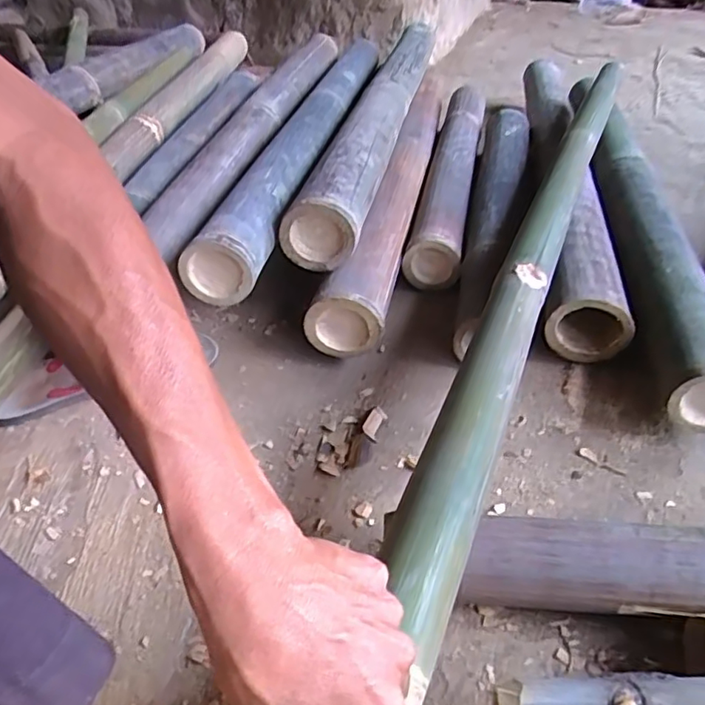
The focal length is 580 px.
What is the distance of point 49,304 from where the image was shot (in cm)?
25.0

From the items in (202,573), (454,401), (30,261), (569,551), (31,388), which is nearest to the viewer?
(202,573)

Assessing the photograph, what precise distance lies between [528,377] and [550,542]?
0.22 m

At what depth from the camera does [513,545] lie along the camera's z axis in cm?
39.9

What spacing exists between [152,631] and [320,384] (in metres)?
0.28

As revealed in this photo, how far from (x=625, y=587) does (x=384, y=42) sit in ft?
4.18

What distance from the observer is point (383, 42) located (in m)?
1.32

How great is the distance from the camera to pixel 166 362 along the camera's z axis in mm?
251

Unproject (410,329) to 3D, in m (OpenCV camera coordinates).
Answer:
(0.066, -0.027, 0.670)

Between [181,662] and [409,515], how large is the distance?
0.661 ft

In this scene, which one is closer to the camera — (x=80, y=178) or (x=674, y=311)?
(x=80, y=178)

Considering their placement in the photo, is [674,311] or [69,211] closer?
[69,211]

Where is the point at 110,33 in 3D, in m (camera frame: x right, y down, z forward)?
(-0.646, -0.851, 1.561)

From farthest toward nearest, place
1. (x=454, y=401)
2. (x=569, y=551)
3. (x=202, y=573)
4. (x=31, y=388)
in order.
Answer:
(x=31, y=388)
(x=454, y=401)
(x=569, y=551)
(x=202, y=573)

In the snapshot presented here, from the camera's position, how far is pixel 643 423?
0.53 metres

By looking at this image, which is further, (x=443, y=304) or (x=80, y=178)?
(x=443, y=304)

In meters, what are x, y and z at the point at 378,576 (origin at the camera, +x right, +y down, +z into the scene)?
(0.012, 0.103, 0.268)

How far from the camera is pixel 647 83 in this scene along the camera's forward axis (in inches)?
41.73

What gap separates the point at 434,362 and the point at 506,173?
0.928 ft

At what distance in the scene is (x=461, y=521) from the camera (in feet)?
1.18

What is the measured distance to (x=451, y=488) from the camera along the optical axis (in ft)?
1.22

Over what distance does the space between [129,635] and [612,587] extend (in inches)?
13.40

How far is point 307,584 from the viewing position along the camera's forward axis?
0.772 feet
